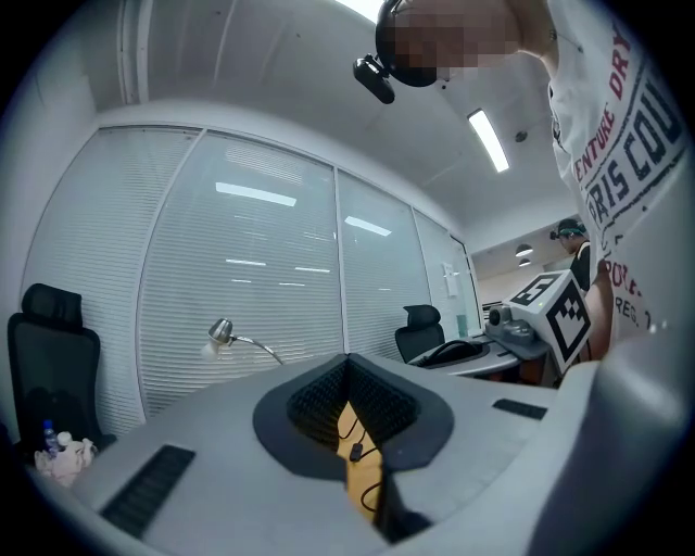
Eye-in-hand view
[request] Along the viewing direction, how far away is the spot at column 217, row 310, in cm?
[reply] 64.1 cm
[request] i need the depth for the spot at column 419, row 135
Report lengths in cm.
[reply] 191.2 cm
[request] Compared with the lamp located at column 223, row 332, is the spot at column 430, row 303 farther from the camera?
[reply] yep
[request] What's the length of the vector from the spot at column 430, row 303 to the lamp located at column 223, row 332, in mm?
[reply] 1703 mm
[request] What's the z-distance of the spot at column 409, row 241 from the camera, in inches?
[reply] 63.3 in
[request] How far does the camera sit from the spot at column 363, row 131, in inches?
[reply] 68.6 in
